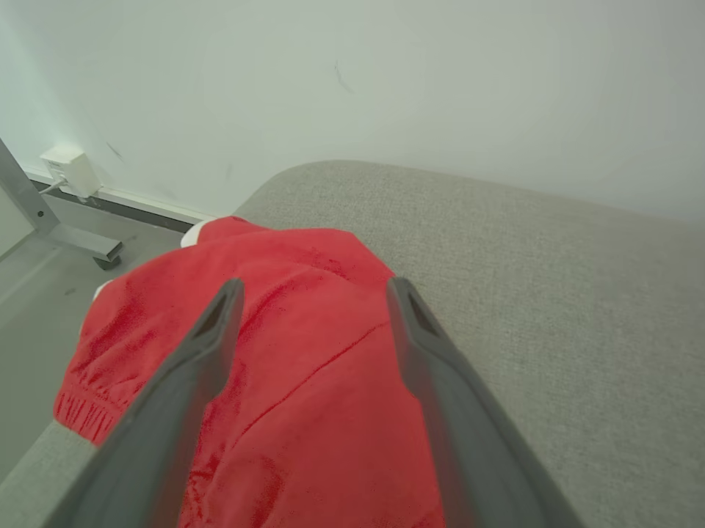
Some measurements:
Q1. Is pixel (341, 342) more than 80 millimetres from where the picture was taken? Yes or no?
A1. yes

Q2. depth of pixel (431, 357)
I need it in millimetres. Number only.
A2. 80

Q3. Report the depth value at pixel (291, 71). I need it in millimetres. Number only.
A3. 429

